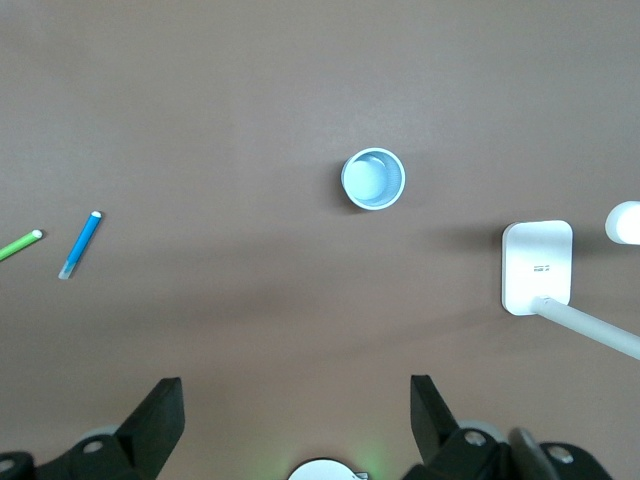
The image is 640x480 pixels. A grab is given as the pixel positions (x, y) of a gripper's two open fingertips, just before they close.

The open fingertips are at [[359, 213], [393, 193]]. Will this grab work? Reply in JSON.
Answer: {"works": false, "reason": "finger_hits_object"}

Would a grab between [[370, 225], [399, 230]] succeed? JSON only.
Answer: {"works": false, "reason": "misses"}

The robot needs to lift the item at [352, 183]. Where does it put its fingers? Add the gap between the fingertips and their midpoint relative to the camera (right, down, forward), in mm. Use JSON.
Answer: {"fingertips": [[389, 208], [393, 149]], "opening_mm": 90, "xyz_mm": [106, -96, 594]}

